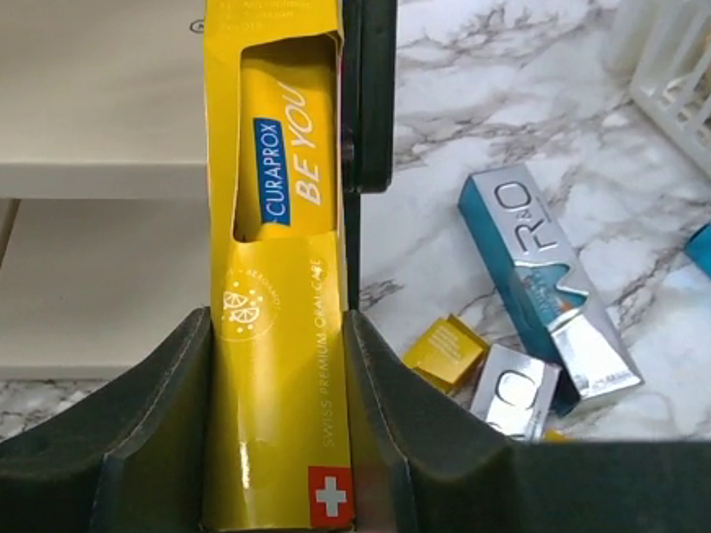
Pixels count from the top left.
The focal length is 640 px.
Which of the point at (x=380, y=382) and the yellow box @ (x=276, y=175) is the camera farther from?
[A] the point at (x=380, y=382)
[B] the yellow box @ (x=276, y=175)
B
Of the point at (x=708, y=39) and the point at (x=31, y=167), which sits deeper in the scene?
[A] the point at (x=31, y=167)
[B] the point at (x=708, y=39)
B
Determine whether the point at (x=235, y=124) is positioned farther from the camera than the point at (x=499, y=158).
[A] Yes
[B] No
B
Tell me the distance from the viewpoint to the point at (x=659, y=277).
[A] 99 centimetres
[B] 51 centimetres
B
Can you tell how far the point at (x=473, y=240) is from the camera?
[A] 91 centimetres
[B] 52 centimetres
B
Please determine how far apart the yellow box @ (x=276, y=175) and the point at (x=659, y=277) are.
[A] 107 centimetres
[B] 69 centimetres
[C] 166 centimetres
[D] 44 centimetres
D
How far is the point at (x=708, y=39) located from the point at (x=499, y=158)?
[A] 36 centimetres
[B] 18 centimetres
B
